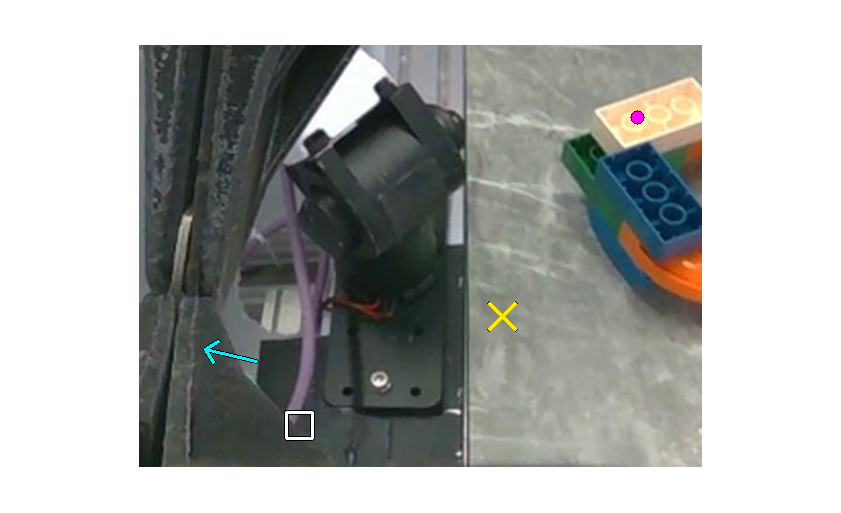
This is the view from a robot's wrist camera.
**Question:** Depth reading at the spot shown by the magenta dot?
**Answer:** 0.551 m

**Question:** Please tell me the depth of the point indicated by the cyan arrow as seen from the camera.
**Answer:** 0.112 m

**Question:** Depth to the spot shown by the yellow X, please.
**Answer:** 0.563 m

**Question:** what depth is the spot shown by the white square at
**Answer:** 0.535 m

